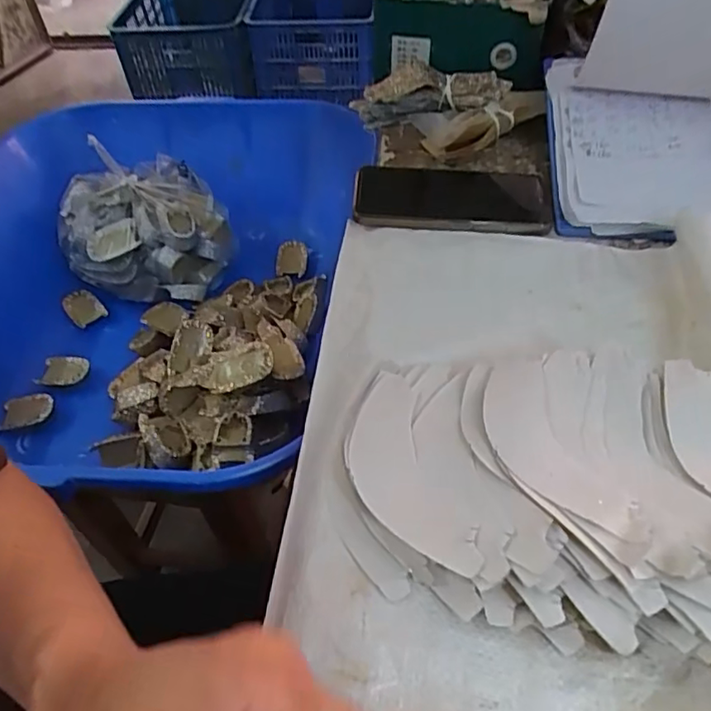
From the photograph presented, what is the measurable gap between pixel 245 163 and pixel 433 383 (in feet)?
2.091

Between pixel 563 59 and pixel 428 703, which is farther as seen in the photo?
pixel 563 59

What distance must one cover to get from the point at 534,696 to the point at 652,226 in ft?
1.192

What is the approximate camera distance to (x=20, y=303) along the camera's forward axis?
0.756 m

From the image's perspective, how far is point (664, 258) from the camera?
45.7 cm

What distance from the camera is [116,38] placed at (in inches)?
69.30

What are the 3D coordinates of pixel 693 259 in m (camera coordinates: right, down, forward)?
(0.247, -0.070, 0.432)

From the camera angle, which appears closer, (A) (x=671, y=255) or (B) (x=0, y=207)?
(A) (x=671, y=255)

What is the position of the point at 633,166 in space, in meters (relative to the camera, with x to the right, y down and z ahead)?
(0.239, -0.162, 0.506)

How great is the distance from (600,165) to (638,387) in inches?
10.39

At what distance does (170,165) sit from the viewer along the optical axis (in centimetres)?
80.1

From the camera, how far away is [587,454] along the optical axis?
0.996ft

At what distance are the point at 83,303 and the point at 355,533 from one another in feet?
2.006

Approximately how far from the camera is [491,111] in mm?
567

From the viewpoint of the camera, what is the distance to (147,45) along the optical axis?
1839mm

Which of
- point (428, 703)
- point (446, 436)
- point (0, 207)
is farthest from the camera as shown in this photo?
point (0, 207)

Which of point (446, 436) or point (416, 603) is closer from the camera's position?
point (416, 603)

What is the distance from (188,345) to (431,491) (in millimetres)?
406

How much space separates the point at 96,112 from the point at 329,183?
0.345 meters

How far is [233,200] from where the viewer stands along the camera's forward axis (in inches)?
36.33

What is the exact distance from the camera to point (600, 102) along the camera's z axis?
21.59 inches

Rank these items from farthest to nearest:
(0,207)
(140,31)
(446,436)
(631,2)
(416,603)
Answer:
(140,31) > (0,207) > (631,2) > (446,436) > (416,603)

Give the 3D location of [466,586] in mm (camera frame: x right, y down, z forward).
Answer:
(53, 111, 284)
